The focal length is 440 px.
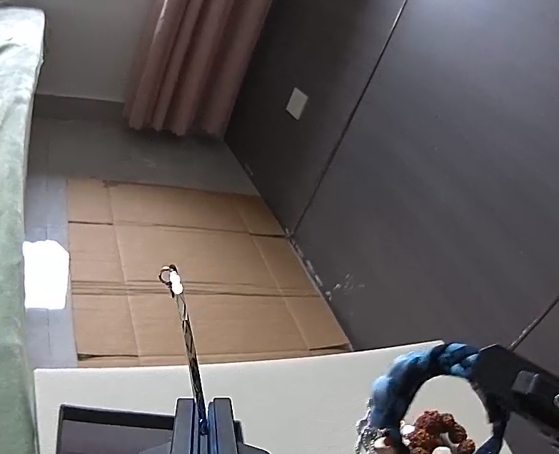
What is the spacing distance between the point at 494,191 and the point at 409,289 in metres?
0.30

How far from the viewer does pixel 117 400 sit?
0.875ft

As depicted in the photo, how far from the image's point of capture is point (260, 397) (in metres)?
0.32

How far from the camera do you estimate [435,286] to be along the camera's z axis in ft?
2.98

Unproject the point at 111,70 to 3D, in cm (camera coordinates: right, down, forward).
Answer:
(-60.3, -61.2, 150.6)

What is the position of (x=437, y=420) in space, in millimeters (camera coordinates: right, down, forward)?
(148, 164, 349)

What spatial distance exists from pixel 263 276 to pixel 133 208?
0.42 meters

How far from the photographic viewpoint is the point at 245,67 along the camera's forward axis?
5.297 ft

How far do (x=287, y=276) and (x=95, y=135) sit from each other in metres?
0.88

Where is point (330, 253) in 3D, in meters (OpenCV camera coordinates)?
(0.144, 0.071, 1.222)

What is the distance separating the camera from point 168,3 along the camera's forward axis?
1.30 meters

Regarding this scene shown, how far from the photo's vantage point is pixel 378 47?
1.11 metres

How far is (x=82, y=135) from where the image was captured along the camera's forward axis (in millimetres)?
1460

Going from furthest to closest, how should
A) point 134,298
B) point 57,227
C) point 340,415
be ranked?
point 57,227, point 134,298, point 340,415

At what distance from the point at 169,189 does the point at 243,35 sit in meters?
0.65

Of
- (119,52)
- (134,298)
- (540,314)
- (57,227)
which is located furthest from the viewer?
(119,52)

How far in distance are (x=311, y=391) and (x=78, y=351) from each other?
0.60 metres

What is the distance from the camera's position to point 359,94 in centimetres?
116.7

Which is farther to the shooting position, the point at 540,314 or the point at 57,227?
the point at 57,227

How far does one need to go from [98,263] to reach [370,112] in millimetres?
790

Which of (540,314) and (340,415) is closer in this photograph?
(340,415)

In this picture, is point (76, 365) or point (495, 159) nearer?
point (76, 365)

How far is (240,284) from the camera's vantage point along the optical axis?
3.703 feet
